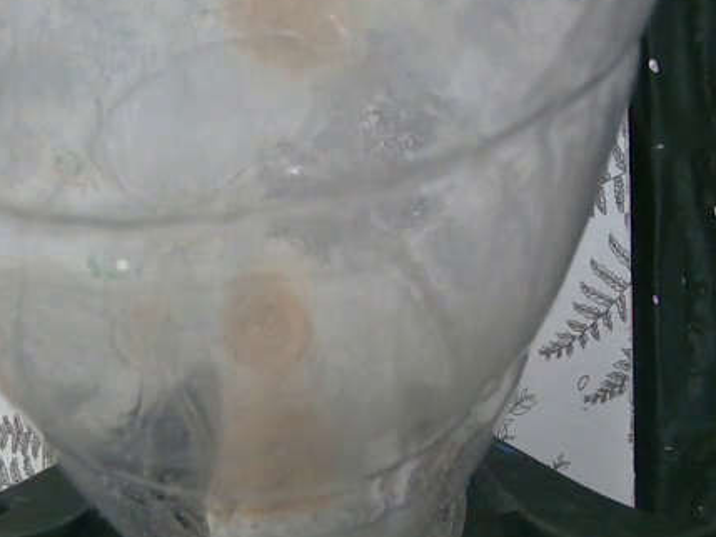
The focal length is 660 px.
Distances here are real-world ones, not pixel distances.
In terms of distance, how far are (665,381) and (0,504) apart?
194 mm

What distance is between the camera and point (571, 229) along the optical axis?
213mm

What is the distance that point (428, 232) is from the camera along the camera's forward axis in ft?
0.602

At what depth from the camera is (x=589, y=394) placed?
0.673 feet

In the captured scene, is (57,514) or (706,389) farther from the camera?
(706,389)

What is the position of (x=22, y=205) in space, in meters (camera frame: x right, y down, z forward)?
(-0.099, -0.019, 0.189)

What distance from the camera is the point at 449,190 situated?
18.6 cm

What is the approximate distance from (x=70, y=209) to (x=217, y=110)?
0.169 ft

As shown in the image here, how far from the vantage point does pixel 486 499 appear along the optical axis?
3.27 inches

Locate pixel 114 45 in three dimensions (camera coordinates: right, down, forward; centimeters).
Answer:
(-7.4, -6.7, 19.8)

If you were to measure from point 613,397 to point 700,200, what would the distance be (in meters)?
0.069

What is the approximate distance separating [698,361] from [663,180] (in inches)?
2.30

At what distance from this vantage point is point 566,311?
0.682 feet

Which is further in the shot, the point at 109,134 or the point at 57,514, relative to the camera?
the point at 109,134

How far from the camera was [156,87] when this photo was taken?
195 millimetres

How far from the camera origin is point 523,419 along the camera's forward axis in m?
0.204

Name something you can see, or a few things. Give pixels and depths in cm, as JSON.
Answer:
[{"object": "bottle", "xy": [264, 209], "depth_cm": 18.5}]

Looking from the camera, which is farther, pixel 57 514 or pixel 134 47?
pixel 134 47
